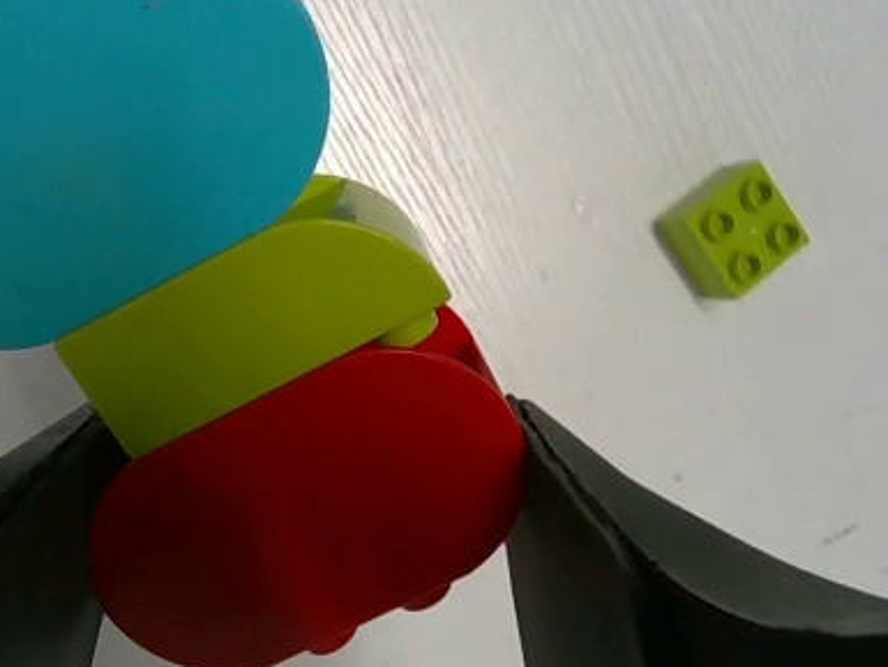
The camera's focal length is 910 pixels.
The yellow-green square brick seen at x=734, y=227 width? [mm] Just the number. 36
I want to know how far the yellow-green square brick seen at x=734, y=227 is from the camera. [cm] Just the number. 27.5
